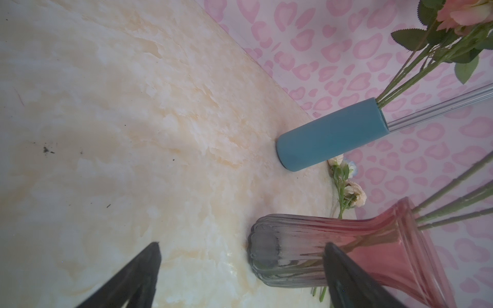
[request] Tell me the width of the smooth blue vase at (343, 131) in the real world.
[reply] ~3.3in
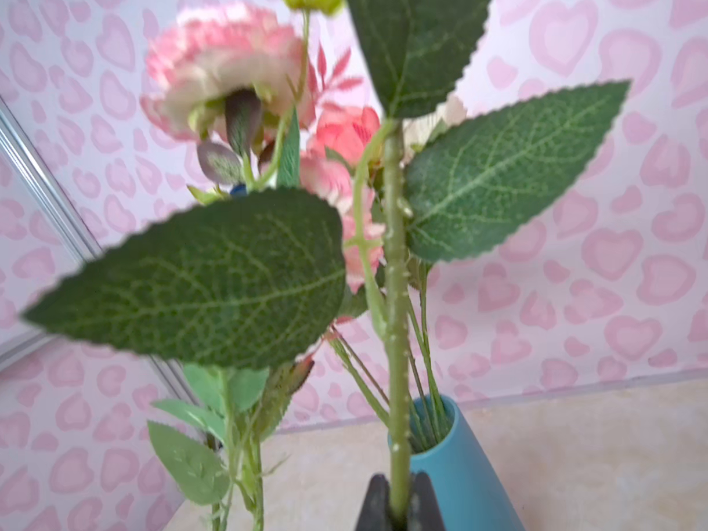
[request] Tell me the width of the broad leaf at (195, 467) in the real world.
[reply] ~1.0in
